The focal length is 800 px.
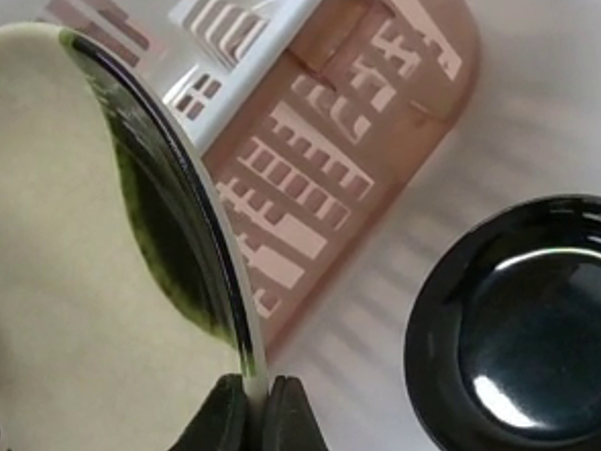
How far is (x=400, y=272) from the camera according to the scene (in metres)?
0.476

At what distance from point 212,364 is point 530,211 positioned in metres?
0.286

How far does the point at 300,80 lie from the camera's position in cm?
38.7

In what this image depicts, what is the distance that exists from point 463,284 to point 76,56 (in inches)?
11.86

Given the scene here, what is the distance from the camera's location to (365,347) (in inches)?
18.36

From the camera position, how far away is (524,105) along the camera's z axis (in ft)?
1.563

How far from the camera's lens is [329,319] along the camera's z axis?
49.2 centimetres

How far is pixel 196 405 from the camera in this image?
0.585 feet

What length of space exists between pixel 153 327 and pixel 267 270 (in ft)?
0.887

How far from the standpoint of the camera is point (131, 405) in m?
0.195

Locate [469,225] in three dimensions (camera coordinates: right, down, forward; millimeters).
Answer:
(97, 1, 463)

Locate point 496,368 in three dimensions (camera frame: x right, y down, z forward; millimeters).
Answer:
(99, 73, 402)

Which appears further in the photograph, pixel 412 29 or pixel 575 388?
pixel 412 29

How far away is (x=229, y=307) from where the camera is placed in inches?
5.71

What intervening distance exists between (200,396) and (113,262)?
0.127 ft

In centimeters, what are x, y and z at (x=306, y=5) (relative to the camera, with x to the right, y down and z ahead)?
(0.3, -9.8, 36.7)

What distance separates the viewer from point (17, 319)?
21.8cm

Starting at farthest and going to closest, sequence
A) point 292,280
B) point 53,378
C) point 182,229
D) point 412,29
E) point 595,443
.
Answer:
point 292,280, point 412,29, point 595,443, point 53,378, point 182,229

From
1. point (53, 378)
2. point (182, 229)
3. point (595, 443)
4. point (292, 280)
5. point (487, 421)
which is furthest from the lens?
point (292, 280)

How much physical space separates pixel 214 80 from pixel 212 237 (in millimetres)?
518

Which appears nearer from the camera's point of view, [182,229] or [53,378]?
[182,229]
